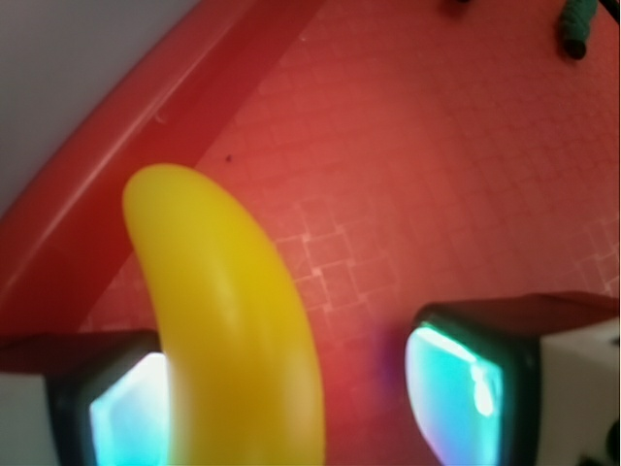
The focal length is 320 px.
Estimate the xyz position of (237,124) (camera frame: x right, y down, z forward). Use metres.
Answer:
(-0.014, -0.027, 0.076)

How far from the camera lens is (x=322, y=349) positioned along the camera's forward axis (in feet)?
0.21

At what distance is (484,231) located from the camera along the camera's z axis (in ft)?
0.25

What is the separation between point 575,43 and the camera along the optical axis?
0.303 feet

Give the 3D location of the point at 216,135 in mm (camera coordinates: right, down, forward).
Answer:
(-18, -24, 75)

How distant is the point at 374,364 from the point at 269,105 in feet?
0.21

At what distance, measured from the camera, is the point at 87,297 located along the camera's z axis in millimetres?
61

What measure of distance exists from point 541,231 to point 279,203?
6.6cm

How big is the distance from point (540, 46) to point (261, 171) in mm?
102

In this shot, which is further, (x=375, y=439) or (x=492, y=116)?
(x=492, y=116)

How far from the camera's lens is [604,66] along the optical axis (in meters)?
0.10

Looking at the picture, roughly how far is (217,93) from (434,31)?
68mm

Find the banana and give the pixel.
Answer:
[233, 331]

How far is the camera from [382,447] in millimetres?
62

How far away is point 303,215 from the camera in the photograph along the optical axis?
7.2 centimetres

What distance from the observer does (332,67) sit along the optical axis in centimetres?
8.3
